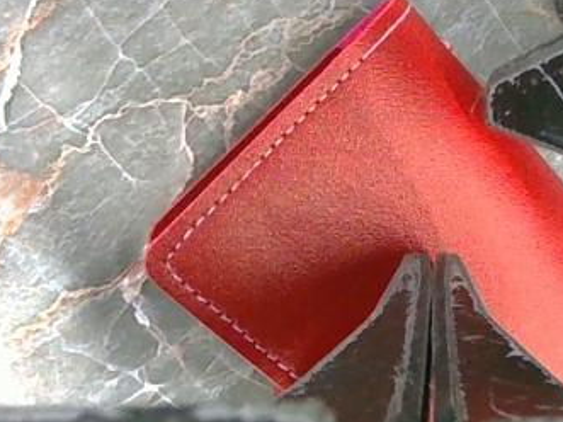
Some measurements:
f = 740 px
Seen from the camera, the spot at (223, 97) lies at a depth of 15.8 centimeters.
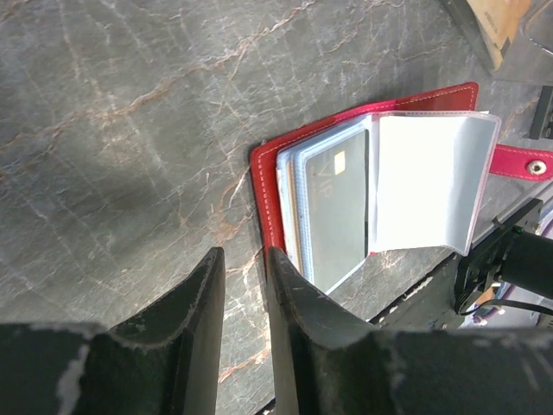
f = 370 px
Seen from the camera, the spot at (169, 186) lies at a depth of 14.9 centimeters.
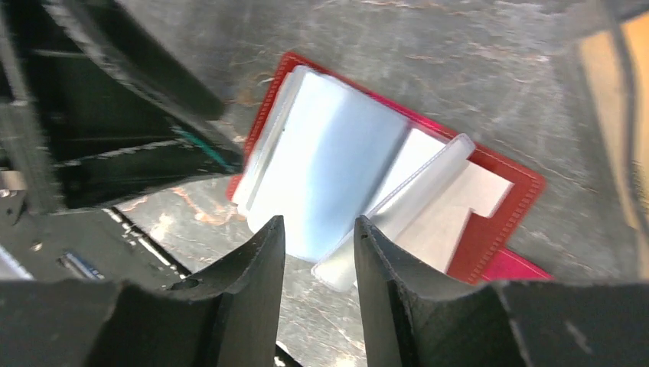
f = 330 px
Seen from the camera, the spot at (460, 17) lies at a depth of 16.9 centimeters.
